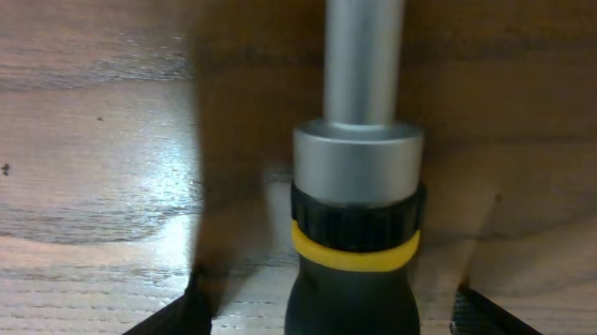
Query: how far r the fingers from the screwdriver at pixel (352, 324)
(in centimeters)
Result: Estimated at 3.3cm.
